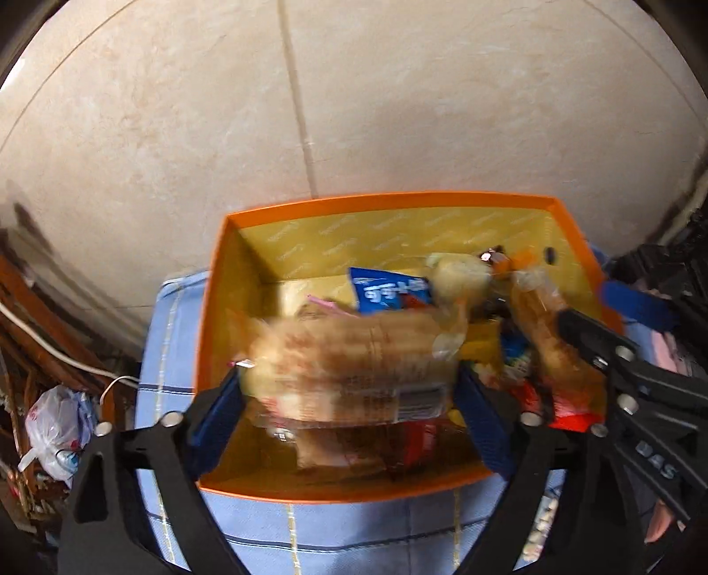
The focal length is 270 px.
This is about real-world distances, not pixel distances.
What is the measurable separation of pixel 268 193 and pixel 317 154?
0.059 m

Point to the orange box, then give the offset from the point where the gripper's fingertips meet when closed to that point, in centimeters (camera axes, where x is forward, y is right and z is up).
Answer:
[202,354], offset (2.5, -9.7, -0.6)

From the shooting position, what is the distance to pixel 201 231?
252 mm

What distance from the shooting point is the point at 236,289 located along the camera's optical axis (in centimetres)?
22.1

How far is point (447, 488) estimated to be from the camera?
10.8 centimetres

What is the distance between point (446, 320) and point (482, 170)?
0.174 metres

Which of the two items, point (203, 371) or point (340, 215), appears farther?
point (340, 215)

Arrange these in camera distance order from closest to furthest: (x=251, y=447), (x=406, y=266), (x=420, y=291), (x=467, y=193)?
(x=251, y=447) → (x=467, y=193) → (x=420, y=291) → (x=406, y=266)

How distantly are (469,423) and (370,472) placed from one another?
0.095 metres

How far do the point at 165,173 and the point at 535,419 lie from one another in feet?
0.944

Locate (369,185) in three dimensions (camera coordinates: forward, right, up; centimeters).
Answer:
(21.7, 1.6, 9.0)

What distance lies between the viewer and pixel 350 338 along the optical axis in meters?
0.091

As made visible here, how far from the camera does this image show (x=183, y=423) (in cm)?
6.5

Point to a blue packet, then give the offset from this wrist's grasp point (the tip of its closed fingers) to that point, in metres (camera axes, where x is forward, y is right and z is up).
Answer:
[390, 290], offset (0.136, 0.039, 0.036)

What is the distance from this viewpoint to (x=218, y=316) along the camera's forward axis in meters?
0.185

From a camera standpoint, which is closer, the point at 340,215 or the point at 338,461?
the point at 338,461

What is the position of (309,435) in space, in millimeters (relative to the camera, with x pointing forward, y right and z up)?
(160, -28, -95)

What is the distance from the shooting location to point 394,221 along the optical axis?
24.1cm

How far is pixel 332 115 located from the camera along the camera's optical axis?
0.524 feet
